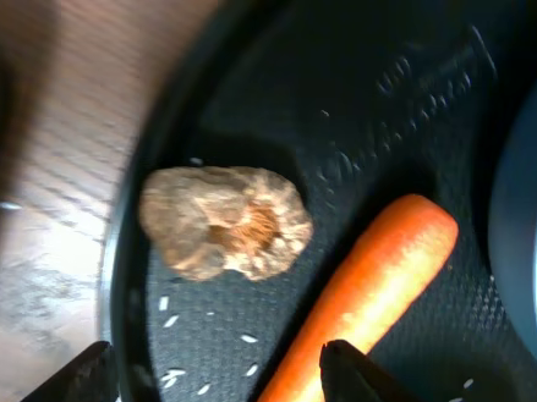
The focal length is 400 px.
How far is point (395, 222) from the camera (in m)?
0.145
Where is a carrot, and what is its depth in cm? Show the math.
Position in the image: (387, 270)
Endpoints: (316, 304), (370, 348)
Apparent size = √((370 − 316)² + (348 − 304)²) = 70 px
Physical size ≈ 2.6 cm
Depth = focal length × physical size / apparent size = 400 × 2.6 / 70 = 14.9 cm
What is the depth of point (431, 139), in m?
0.162
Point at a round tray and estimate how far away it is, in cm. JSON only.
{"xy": [355, 95], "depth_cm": 15.4}
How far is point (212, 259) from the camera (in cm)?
13.3
